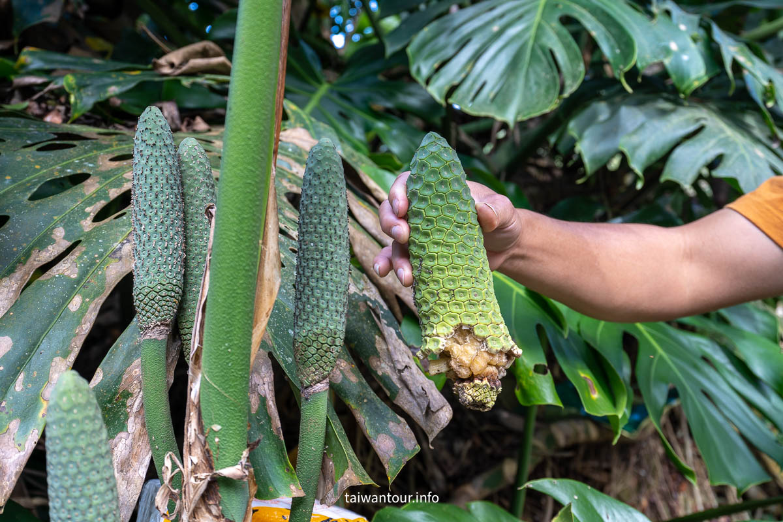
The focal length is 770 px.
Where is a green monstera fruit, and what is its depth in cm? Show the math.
Position in the image: (454, 278)
Edge pixels: (426, 137), (480, 409)
Span in the image = √((480 - 426)² + (409 - 137)²) = 277 px
Real span ≈ 22.5 cm
Distance from the camera = focal length · real span / span in the image = 770 · 22.5 / 277 = 62.5 cm
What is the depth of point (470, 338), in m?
0.610
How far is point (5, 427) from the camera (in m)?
0.653
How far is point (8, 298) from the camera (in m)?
0.734
